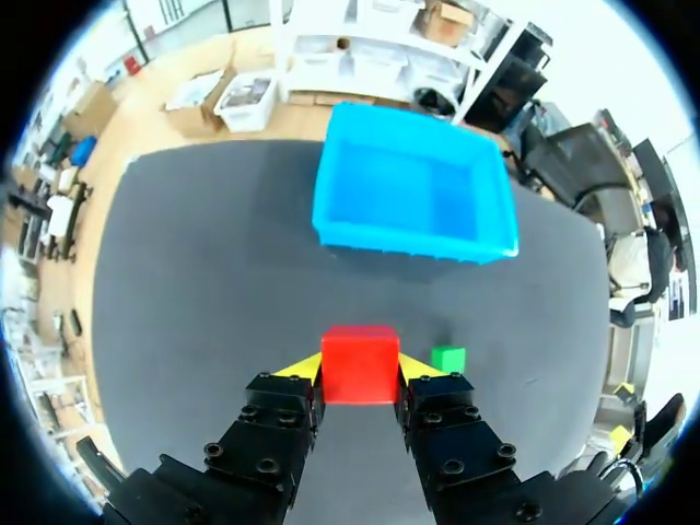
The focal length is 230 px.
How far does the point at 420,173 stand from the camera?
299 mm

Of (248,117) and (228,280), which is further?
(248,117)

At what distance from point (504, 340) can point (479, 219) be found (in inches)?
7.10

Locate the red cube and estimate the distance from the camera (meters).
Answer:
(360, 364), 0.098 meters

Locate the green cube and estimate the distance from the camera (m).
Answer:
(447, 357), 0.231 m

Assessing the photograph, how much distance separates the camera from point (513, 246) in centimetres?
22.1

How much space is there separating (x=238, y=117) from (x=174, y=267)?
1.199 m

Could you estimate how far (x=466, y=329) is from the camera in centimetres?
27.0

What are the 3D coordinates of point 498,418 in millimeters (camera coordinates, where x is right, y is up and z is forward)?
(213, -233, 252)

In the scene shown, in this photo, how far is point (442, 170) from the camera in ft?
1.003

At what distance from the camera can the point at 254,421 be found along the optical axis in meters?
0.065

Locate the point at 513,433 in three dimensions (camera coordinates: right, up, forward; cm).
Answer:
(26.2, -28.3, 25.0)

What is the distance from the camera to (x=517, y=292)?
29.3cm

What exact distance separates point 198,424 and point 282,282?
0.752ft

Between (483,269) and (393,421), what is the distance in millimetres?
234

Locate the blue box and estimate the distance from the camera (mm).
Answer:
[412, 196], 291 mm

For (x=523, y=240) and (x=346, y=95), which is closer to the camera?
(x=523, y=240)

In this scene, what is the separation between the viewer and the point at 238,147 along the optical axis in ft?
0.890

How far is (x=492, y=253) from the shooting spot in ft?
0.727
